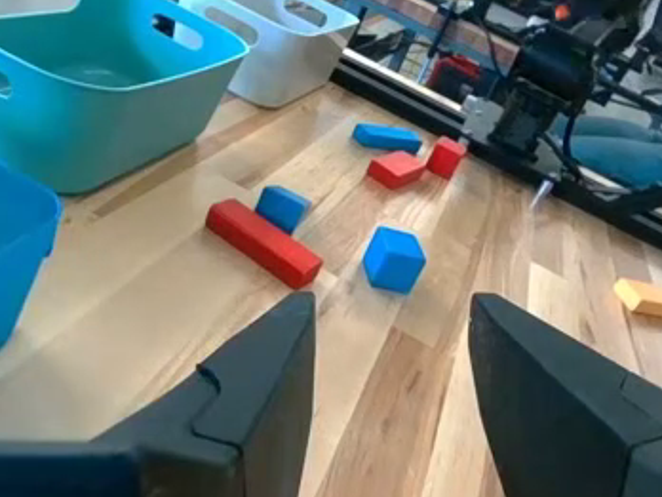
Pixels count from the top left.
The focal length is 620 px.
Operator: Does this frame include the table? Answer yes or no.
Robot: yes
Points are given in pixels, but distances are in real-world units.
Operator: Tell me how far it is between the spot at [396, 77] and the spot at [364, 130].
Robot: 23.5 cm
Operator: Quick check: how far is the spot at [413, 412] from the spot at [339, 463]?
Robot: 6.1 cm
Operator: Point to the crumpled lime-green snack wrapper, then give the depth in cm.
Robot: no crumpled lime-green snack wrapper in this image
